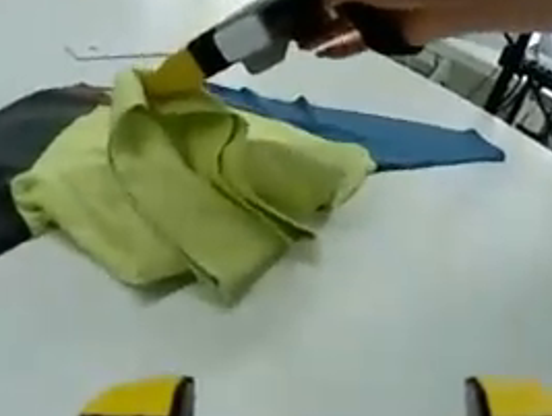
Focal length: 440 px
From the camera, how far is the white table at pixel (327,313) (cm)? A rough figure will do.
=> ~25 cm
From this vantage point, how far off is the crumpled yellow garment at pixel (185,176) (cm)? A rough figure will do.
=> ~27 cm
Depth reading at the surface at (46,81) (cm)? A rough figure will do.
=> ~39 cm
